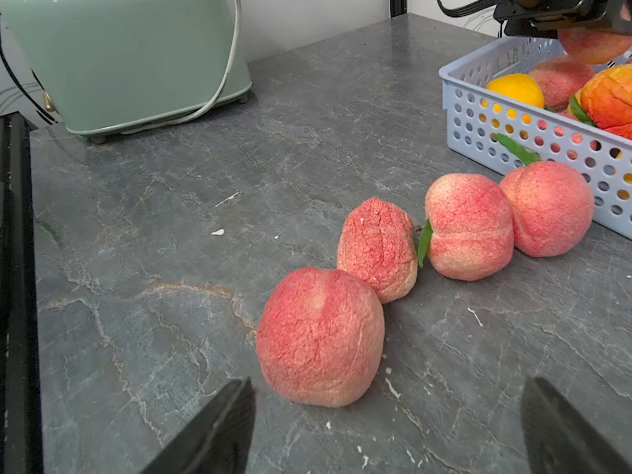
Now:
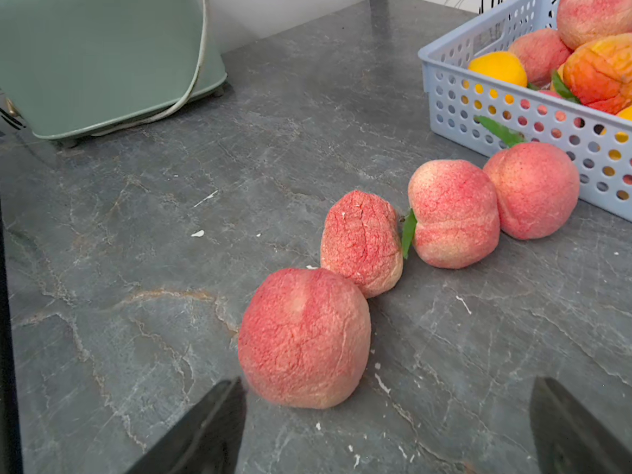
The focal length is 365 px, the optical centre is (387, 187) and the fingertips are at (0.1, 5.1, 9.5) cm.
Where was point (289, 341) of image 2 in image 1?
[307, 336]
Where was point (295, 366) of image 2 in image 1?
[312, 361]
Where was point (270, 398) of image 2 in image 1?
[285, 392]
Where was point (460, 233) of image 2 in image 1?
[475, 245]
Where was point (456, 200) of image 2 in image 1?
[473, 212]
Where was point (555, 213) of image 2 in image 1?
[569, 232]
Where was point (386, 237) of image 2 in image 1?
[402, 244]
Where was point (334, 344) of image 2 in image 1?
[350, 343]
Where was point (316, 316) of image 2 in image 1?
[334, 314]
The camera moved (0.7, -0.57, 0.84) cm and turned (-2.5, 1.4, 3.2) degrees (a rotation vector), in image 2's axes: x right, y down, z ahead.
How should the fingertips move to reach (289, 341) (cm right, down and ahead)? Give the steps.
In image 1: (307, 336)
Lens distortion: small
With the camera's turn undone = (307, 336) rotated by (2.5, -1.4, -3.2) degrees = (307, 323)
Disparity in x = 307 - 289 = 18 px
Pixels from centre = 307 - 387 = -80 px
Depth = (focal length × move right - pixels from centre × move ahead) / disparity = (365 × 0.7 - (-80) × 0.84) / 18 = (255.5 - (-67.2)) / 18 = 322.7 / 18 = 17.9 cm
Right of the camera ≈ -4.8 cm
Down from the camera ≈ 7.1 cm
From the fingertips = (right, down, depth) - fingertips = (-4.8, 7.1, 17.9) - (0.1, 5.1, 9.5) = (-4.9, 2.0, 8.4) cm
Between the fingers? no
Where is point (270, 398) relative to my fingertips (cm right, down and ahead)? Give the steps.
In image 1: (285, 392)
Lens distortion: small
With the camera's turn undone = (285, 392) rotated by (2.5, -1.4, -3.2) degrees = (289, 378)
Disparity in y = 378 - 398 = -20 px
Pixels from centre = 378 - 187 = 191 px
Depth = (focal length × move down - pixels from centre × move ahead) / disparity = (365 × (-0.57) - 191 × 0.84) / (-20) = (-208.05 - 160.44) / (-20) = -368.49 / (-20) = 18.4 cm
Right of the camera ≈ -5.9 cm
Down from the camera ≈ 9.9 cm
From the fingertips = (right, down, depth) - fingertips = (-5.9, 9.9, 18.4) - (0.1, 5.1, 9.5) = (-6.0, 4.8, 8.9) cm
Between the fingers? no
